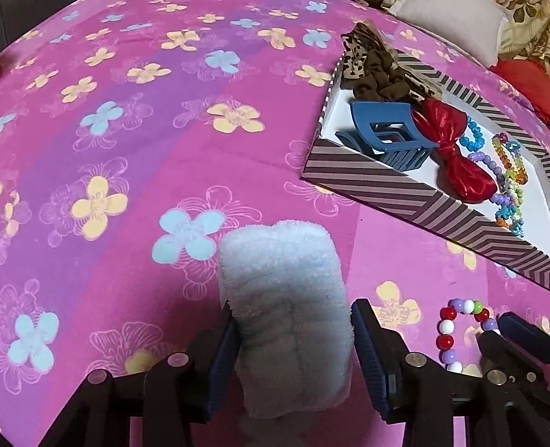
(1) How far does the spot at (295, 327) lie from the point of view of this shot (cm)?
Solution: 10 cm or so.
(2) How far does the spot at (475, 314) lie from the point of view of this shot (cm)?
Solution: 15 cm or so.
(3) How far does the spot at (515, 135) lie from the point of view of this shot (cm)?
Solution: 27 cm or so.
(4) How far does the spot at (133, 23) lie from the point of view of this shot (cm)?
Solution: 29 cm or so.
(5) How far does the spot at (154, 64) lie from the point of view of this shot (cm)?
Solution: 23 cm or so.
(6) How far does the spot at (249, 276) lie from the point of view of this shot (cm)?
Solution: 10 cm or so.
